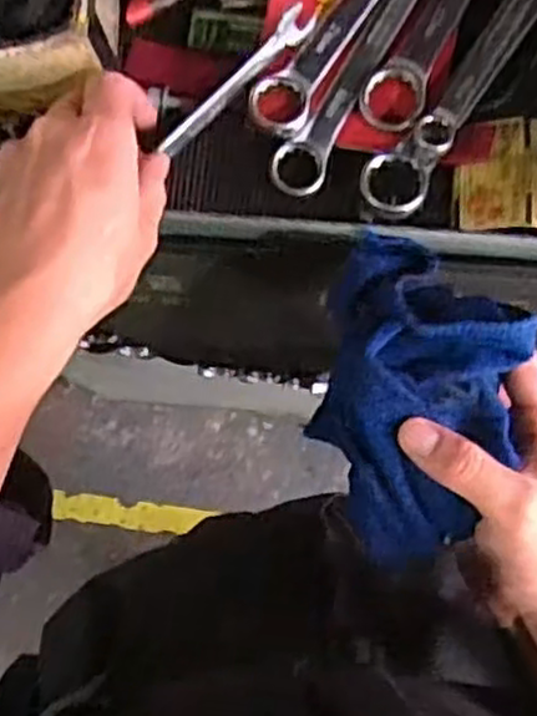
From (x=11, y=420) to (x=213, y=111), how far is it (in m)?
0.196

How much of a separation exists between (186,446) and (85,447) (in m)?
0.169

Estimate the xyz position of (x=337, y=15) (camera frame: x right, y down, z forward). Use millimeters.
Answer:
(36, -175, 479)

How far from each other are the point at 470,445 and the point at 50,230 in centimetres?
19.9

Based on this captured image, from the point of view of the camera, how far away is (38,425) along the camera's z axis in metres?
1.487

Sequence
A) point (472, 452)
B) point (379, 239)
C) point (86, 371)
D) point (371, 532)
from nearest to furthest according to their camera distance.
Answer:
point (472, 452) < point (371, 532) < point (379, 239) < point (86, 371)

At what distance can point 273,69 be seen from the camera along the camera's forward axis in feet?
1.560

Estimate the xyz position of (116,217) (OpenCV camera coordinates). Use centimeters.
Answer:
(-6.6, -6.0, 39.9)

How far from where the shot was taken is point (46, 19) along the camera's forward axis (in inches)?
17.01

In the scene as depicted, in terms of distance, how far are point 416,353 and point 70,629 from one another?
0.941ft

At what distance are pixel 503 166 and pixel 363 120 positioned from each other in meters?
0.076

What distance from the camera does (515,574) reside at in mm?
372

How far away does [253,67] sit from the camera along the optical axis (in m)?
0.468

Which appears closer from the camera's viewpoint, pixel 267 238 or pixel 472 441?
pixel 472 441

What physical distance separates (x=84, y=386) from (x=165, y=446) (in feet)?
0.538

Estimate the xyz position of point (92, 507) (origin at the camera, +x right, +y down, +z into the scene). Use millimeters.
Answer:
(-285, 244, 1422)

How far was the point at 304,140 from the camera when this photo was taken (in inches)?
18.50

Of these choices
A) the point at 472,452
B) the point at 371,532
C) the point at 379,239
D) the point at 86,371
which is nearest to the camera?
the point at 472,452

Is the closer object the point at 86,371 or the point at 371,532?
the point at 371,532

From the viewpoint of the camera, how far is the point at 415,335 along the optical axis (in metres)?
0.376

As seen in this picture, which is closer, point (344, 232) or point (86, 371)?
point (344, 232)

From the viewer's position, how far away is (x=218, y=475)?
1.437m

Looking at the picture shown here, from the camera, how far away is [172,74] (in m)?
0.492
